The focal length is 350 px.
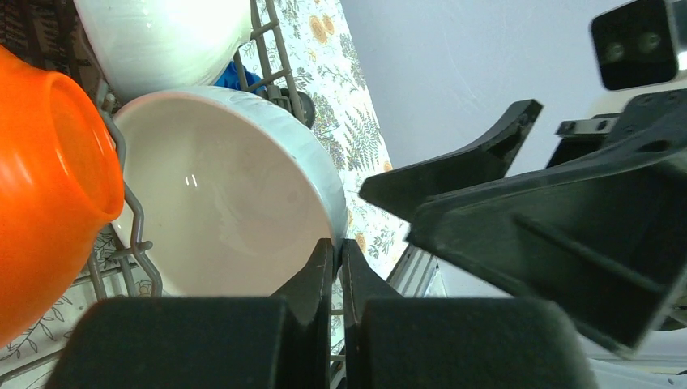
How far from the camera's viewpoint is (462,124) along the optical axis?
0.596 m

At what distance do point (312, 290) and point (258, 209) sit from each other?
0.084 m

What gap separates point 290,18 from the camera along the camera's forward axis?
40.3cm

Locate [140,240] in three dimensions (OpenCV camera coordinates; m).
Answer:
(-0.097, 0.020, 0.164)

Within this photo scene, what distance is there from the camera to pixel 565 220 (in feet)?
0.375

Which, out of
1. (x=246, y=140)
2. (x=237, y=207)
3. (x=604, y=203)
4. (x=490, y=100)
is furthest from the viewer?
(x=490, y=100)

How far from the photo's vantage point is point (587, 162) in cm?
11.7

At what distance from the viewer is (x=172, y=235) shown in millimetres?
171

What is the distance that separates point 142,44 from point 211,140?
0.043 meters

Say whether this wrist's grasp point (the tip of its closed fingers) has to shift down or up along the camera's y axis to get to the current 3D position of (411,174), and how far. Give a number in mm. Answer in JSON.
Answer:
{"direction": "up", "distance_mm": 32}

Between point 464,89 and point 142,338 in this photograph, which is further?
point 464,89

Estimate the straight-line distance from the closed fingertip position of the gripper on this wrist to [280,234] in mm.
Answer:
31

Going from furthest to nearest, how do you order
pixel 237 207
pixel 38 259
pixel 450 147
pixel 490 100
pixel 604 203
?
pixel 450 147, pixel 490 100, pixel 237 207, pixel 604 203, pixel 38 259

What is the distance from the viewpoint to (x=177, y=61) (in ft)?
0.474

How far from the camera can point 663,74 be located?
0.166 meters

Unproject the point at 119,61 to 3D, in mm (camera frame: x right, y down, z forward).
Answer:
(-87, -53, 133)

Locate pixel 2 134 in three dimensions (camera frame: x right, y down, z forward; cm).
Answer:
(-8.2, -1.5, 8.3)

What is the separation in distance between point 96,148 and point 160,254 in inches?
2.72

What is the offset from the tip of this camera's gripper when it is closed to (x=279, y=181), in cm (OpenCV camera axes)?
(-2.6, -2.6, 0.1)

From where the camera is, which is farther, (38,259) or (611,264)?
(611,264)

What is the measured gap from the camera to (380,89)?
625 millimetres

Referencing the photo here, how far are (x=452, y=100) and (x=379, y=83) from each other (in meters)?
0.131

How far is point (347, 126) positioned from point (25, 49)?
1.136 ft

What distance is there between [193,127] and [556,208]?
0.461 feet

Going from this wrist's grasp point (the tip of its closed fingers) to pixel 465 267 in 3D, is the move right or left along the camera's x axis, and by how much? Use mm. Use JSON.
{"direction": "right", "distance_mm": 42}

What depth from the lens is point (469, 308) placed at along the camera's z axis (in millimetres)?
33

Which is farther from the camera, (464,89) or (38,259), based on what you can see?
(464,89)
